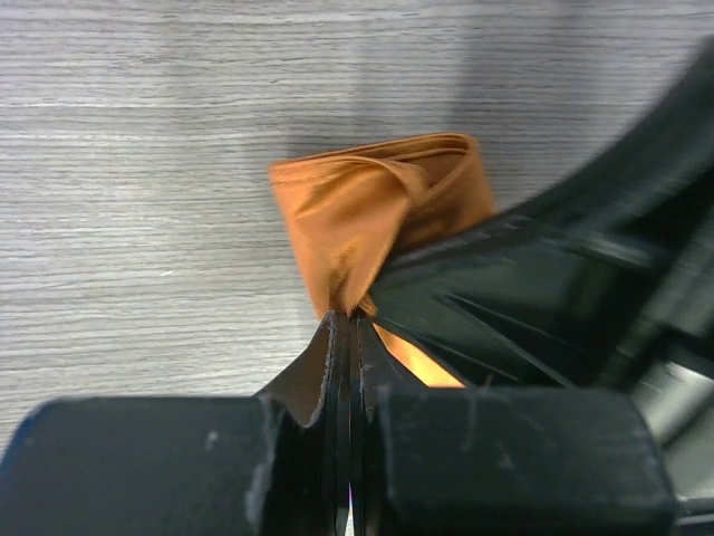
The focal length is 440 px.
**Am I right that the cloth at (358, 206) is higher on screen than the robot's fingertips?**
Yes

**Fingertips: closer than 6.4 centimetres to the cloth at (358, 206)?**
Yes

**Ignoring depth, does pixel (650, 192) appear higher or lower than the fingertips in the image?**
Higher

